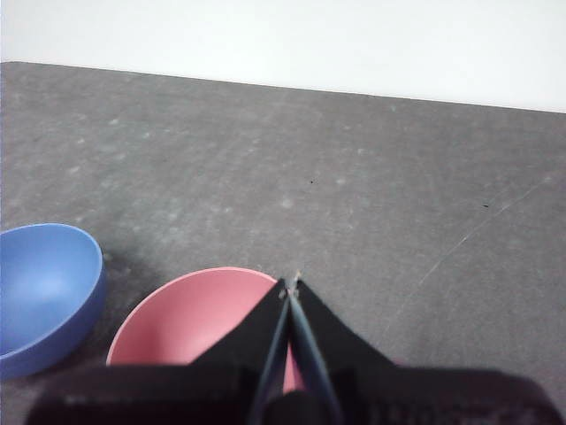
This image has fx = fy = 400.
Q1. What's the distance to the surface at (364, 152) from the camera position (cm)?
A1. 60.8 centimetres.

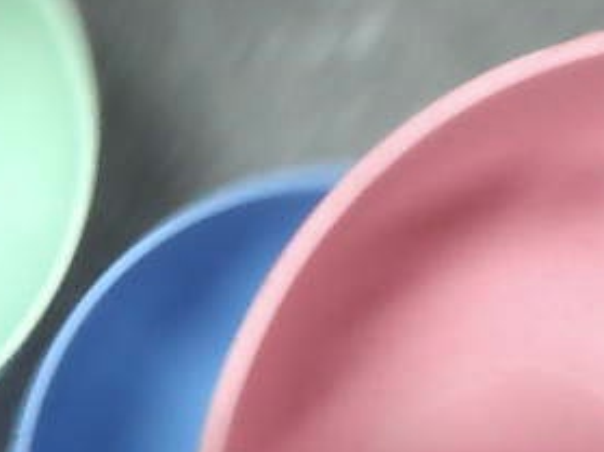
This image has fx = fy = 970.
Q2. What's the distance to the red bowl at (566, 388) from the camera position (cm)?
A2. 19.1 centimetres.

